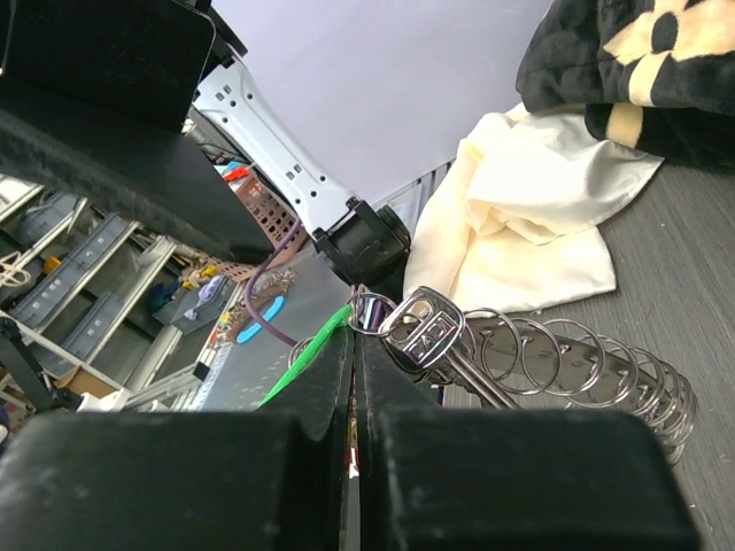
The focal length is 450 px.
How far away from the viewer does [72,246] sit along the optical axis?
142.28 inches

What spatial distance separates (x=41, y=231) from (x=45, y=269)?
29.7 cm

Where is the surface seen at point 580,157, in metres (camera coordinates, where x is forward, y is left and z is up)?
(0.450, -0.220, 0.123)

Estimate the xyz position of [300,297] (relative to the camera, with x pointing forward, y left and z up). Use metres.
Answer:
(0.791, 0.107, -0.030)

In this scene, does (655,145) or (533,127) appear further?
(533,127)

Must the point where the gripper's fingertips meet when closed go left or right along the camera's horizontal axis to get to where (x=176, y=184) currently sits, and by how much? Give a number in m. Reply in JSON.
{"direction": "left", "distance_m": 0.043}

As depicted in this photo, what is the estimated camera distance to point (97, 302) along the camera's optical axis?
3.619 metres

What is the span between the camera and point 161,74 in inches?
5.50

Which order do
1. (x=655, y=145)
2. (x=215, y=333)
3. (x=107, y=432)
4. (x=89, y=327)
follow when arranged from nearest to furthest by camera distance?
1. (x=107, y=432)
2. (x=655, y=145)
3. (x=215, y=333)
4. (x=89, y=327)

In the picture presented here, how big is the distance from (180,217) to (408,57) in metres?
0.636

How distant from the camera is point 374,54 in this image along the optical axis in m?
0.650

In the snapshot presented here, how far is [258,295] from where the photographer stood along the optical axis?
0.907 m

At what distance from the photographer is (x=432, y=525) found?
29 millimetres

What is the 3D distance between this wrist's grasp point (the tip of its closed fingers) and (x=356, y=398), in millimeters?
62

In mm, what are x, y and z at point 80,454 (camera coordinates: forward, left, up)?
(32, 20, -13)

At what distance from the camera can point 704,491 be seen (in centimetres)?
25.4

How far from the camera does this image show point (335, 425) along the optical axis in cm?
7.0

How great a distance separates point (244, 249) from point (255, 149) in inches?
14.97

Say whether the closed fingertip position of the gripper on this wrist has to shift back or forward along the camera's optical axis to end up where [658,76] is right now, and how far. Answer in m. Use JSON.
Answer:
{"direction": "forward", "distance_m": 0.184}

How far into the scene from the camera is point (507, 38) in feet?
1.966

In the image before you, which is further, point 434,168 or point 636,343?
point 434,168

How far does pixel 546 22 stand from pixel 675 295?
12.14 inches

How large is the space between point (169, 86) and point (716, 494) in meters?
0.335

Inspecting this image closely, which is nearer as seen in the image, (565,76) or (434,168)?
(565,76)

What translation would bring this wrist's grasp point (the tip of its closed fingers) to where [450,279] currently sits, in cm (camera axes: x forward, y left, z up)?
(34.7, -10.0, 1.9)

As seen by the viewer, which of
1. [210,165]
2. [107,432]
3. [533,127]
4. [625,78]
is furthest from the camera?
[533,127]

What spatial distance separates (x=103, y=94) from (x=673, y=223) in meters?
0.432
